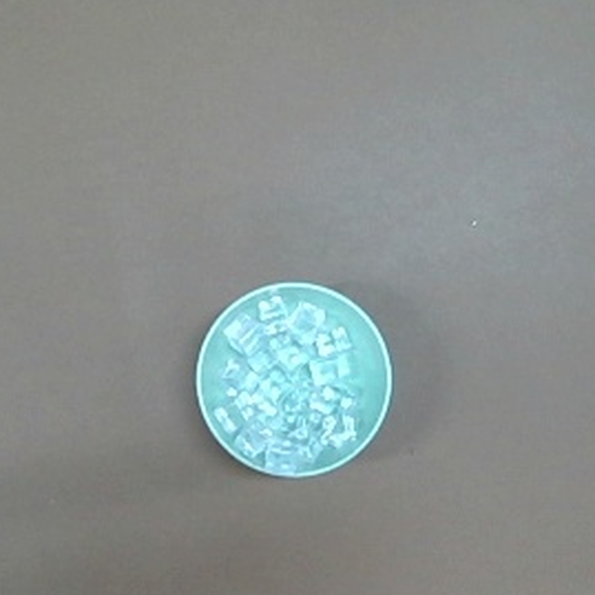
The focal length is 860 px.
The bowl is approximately 0.135 m in width.
